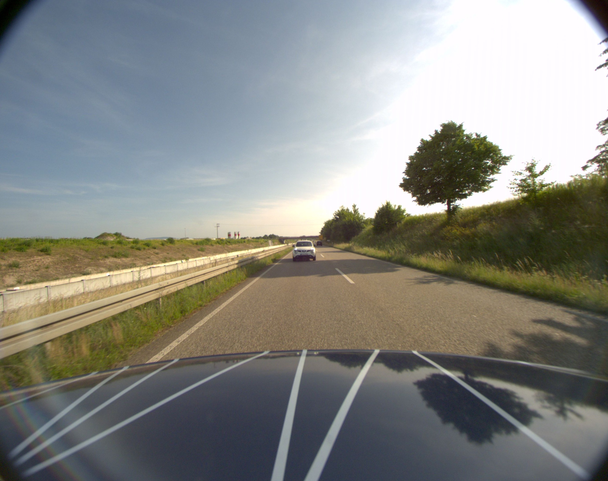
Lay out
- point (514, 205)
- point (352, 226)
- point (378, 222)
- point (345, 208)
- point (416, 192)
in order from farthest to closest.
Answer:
point (345, 208), point (352, 226), point (378, 222), point (416, 192), point (514, 205)

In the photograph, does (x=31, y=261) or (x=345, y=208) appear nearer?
(x=31, y=261)

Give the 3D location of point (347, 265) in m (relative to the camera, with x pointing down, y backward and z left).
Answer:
(1.45, -13.66, -2.74)

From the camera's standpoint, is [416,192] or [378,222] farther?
[378,222]

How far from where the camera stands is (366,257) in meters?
19.2

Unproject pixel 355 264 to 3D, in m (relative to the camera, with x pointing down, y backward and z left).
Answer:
(1.43, -14.17, -3.35)

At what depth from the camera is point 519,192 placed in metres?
11.5

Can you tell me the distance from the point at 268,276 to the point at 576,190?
15960 millimetres

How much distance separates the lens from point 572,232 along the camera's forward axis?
28.7 feet

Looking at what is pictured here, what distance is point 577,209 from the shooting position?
31.3ft

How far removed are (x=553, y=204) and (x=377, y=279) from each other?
1073cm

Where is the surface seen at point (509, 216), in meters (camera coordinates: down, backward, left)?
(-1.60, -12.89, -12.31)

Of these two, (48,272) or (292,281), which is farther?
(48,272)

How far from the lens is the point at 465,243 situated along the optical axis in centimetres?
1298

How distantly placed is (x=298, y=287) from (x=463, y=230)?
12641 millimetres

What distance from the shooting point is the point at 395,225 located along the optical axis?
100ft

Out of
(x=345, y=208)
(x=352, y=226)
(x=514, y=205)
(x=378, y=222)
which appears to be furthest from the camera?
(x=345, y=208)

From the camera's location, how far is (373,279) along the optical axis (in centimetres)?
881

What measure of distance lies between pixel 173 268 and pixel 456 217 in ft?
106

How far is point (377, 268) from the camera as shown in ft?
40.1

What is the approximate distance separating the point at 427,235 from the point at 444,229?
4.63ft

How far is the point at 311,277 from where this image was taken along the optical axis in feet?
32.4

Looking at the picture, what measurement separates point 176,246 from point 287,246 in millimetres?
56612
